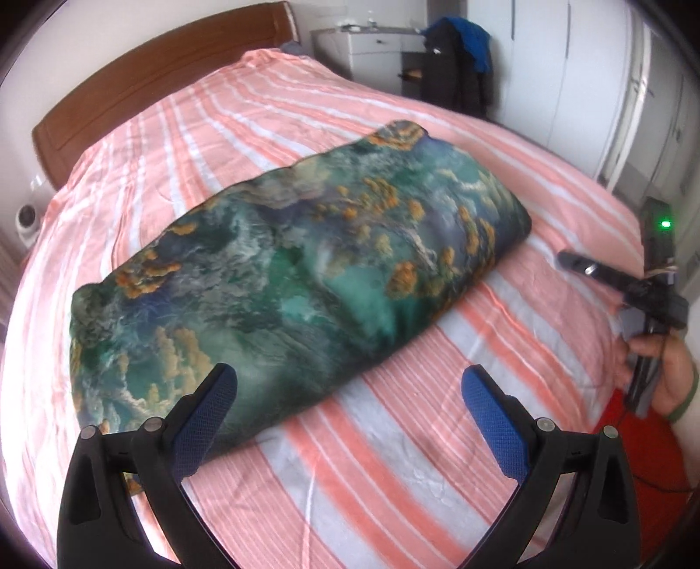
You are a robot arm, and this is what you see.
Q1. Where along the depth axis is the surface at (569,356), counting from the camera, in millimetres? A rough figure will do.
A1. 213

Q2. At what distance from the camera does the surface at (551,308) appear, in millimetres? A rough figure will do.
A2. 250

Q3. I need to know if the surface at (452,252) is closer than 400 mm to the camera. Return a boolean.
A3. true

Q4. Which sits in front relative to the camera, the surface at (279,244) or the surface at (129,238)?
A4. surface at (279,244)

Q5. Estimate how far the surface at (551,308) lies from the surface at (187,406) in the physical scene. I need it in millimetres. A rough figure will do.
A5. 341

